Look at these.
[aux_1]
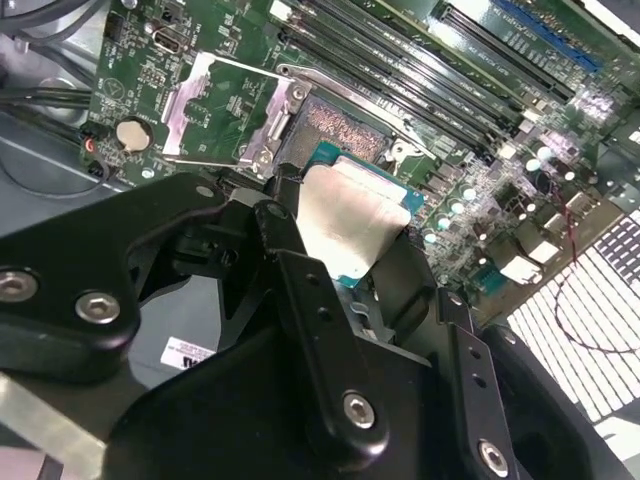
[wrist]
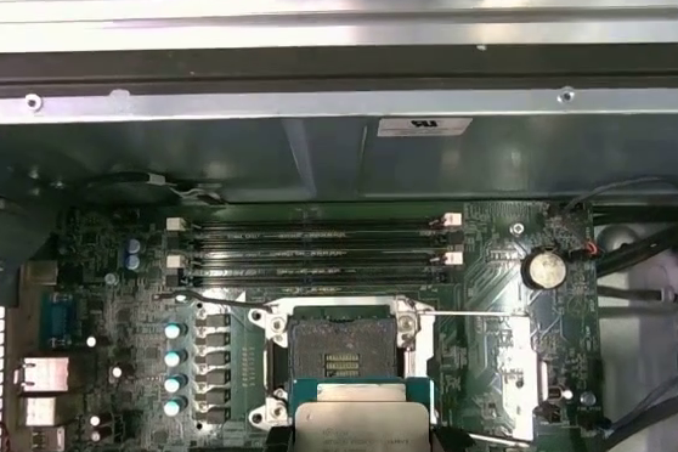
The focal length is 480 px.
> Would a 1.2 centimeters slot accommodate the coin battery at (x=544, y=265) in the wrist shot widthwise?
nope
